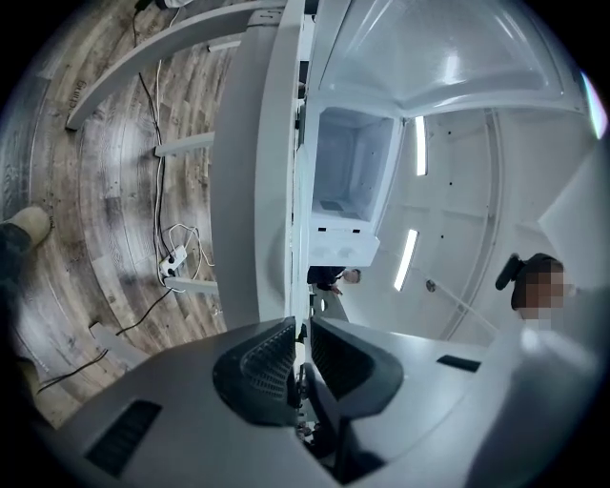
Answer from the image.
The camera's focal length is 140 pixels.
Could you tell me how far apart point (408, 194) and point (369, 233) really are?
377.1 cm
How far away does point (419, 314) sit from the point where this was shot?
237.2 cm
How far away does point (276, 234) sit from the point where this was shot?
10.5 cm
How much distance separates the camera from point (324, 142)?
45.9 cm
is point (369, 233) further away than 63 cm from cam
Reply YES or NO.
NO
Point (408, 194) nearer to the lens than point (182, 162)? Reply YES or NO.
NO
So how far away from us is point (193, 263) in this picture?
86.0 cm
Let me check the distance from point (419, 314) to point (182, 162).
409.7 cm
